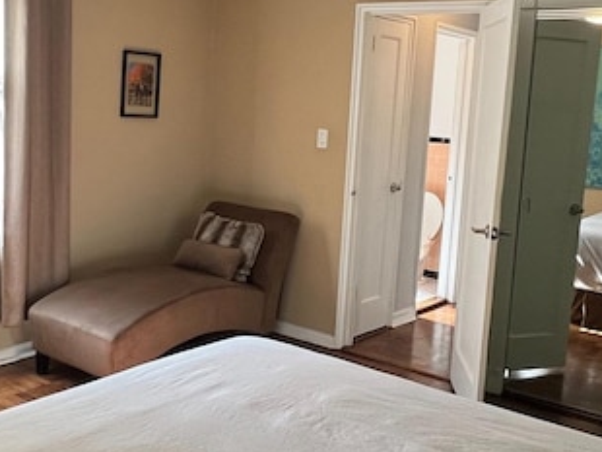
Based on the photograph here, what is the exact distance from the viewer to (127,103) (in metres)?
4.41

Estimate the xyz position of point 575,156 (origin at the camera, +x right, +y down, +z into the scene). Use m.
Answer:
(1.32, -0.34, 3.72)

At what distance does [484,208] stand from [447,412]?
160cm

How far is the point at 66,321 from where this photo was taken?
3656mm

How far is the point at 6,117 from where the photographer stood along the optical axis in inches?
146

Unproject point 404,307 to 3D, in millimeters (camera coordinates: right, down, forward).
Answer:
(717, 565, 5369)

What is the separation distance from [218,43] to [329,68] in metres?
0.89

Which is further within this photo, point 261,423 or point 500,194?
point 500,194

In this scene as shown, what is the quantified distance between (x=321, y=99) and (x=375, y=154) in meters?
0.49

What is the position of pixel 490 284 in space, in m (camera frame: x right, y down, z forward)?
(0.87, 0.27, 3.58)

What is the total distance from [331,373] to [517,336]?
1.88 m

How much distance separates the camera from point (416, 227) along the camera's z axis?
5281 mm

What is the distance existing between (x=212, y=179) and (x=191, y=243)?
752 millimetres

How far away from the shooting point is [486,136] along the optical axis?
3.74 metres

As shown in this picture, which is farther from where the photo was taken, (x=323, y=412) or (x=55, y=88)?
(x=55, y=88)

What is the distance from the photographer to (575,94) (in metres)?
3.69

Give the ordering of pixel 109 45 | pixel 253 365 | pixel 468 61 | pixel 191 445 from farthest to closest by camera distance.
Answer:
1. pixel 468 61
2. pixel 109 45
3. pixel 253 365
4. pixel 191 445

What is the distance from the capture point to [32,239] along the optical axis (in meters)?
3.90

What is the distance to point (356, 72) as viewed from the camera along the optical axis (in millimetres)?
4403

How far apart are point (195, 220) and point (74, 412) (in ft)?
9.95

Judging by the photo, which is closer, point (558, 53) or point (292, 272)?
point (558, 53)

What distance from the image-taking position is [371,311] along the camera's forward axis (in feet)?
16.4

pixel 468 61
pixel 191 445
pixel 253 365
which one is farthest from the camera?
pixel 468 61
